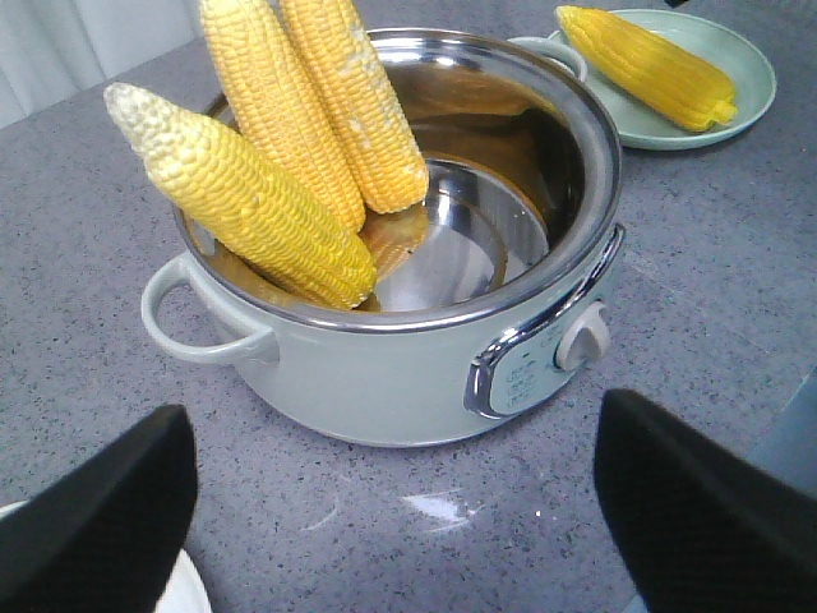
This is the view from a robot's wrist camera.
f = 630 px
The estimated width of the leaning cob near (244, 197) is 0.042 m.
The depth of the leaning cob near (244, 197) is 0.277 m.
